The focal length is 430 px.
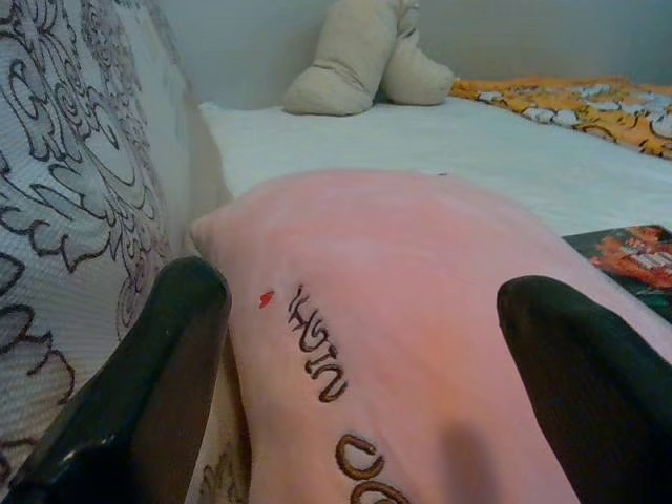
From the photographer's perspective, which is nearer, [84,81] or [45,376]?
[45,376]

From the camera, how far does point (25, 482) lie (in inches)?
2.14

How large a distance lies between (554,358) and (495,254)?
0.138 meters

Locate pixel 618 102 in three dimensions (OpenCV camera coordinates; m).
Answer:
(0.858, -0.466, 1.305)

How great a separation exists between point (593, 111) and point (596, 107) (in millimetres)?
57

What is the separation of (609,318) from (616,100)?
158.4 centimetres

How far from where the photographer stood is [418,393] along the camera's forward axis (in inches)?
5.76

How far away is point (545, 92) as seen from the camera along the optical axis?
1390 mm

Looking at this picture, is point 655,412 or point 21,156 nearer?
point 655,412

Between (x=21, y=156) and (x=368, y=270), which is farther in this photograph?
(x=368, y=270)

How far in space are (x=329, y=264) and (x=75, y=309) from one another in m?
0.115

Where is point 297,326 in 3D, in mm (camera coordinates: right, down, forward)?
(-19, 32, 188)

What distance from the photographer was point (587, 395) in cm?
7.3

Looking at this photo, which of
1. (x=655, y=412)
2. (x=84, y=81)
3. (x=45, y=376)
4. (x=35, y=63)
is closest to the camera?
(x=655, y=412)

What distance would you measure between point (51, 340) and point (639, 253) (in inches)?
23.67

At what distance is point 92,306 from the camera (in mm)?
125

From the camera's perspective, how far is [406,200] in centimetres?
26.6

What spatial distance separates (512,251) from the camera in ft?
0.726

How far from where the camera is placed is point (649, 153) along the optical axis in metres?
0.908

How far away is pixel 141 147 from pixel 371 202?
0.145m

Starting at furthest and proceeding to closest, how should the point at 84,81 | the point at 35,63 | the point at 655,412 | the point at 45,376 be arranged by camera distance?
the point at 84,81, the point at 35,63, the point at 45,376, the point at 655,412

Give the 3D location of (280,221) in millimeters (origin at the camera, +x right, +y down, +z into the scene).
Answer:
(-38, -20, 270)

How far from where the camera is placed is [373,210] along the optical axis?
0.839 feet
